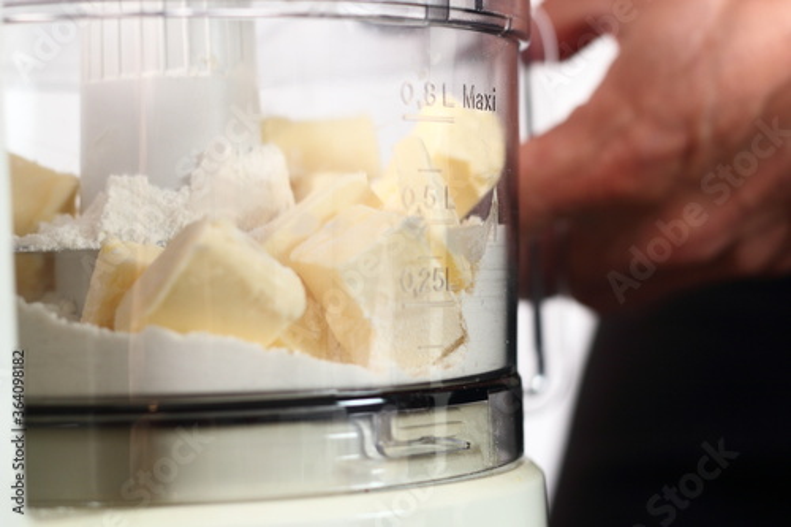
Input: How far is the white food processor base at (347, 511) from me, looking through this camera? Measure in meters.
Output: 0.432 metres
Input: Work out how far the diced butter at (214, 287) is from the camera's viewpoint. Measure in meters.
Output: 0.430 metres
